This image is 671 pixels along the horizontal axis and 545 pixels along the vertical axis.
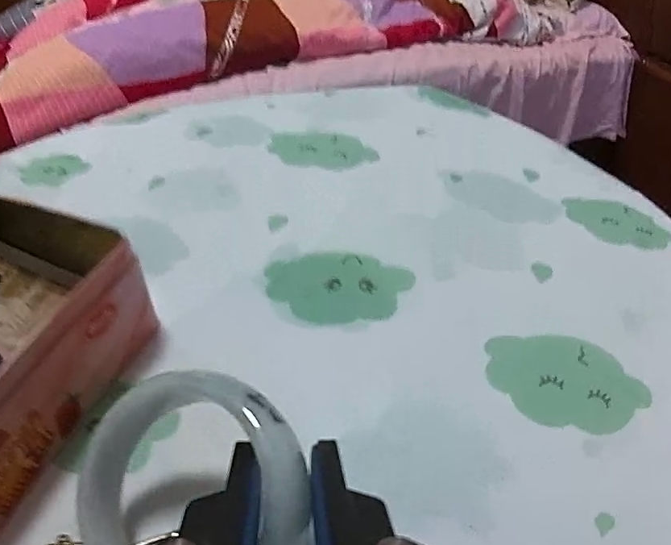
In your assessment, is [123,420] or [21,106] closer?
[123,420]

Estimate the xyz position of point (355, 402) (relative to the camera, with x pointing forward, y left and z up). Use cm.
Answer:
(17.2, -0.8, -4.6)

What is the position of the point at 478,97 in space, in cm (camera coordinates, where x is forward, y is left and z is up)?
(101.5, -31.9, 39.0)

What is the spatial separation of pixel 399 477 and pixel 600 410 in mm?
83

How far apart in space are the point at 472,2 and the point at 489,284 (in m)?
1.122

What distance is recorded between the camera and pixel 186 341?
19.6cm

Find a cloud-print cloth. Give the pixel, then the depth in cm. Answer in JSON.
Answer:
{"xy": [456, 264], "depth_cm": 22.5}

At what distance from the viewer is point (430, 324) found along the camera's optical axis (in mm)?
199

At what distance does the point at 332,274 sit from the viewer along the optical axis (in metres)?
0.222

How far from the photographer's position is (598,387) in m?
0.171

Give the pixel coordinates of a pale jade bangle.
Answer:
[166, 418]

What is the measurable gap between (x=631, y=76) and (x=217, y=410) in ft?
4.991

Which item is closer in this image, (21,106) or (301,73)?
(21,106)

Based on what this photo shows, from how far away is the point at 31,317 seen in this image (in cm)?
20.5

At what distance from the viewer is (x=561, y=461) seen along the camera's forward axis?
0.150 m

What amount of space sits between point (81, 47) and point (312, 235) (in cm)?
76.9

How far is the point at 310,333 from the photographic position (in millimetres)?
197

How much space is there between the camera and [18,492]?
136 mm

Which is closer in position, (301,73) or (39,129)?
(39,129)
